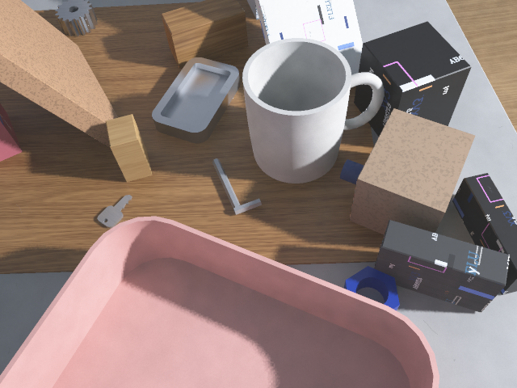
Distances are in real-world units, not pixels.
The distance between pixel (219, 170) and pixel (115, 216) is 10.3 centimeters.
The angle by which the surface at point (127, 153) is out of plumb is 0°.
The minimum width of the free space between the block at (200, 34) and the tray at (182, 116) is 0.8 centimeters.
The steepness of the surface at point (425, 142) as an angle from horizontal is 0°.
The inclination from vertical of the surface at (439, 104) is 0°.
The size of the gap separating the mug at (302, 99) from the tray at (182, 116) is 4.3 centimeters.
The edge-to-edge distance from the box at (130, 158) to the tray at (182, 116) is 2.6 centimeters.
